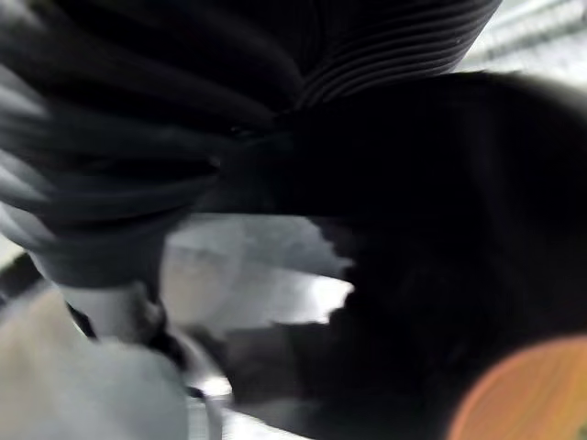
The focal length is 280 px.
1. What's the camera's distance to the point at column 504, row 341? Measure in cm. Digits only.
11.5
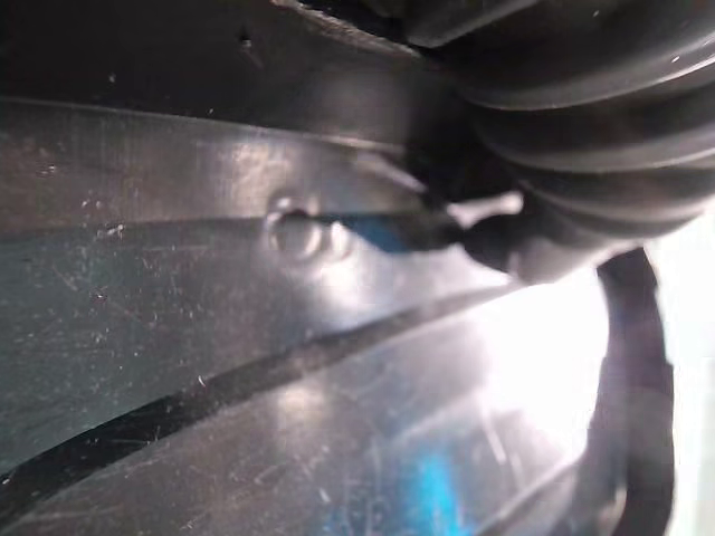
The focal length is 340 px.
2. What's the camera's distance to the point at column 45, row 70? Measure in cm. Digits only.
6.7
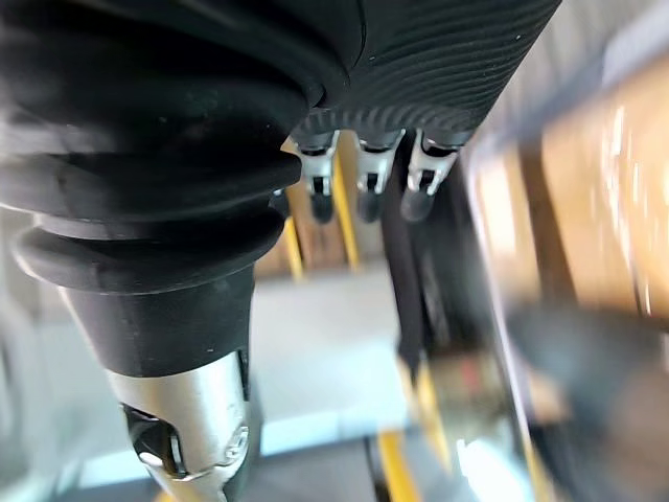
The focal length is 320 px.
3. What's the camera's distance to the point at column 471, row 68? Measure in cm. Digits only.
7.8
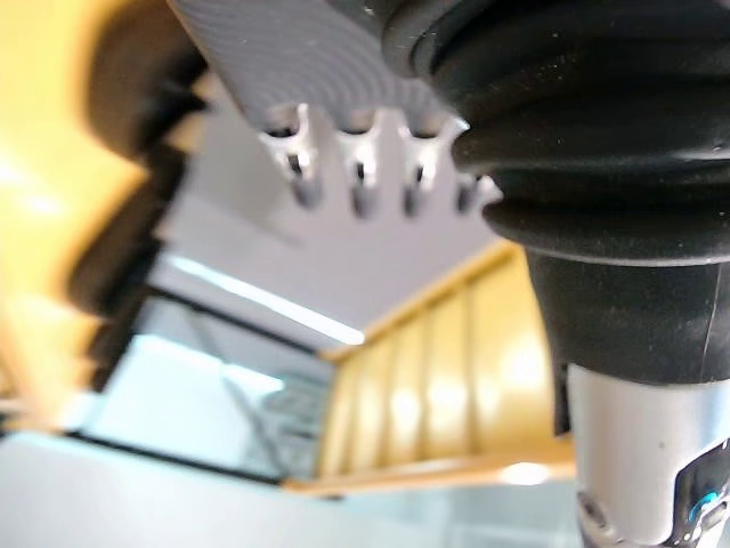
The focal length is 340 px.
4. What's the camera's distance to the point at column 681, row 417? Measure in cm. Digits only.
8.1
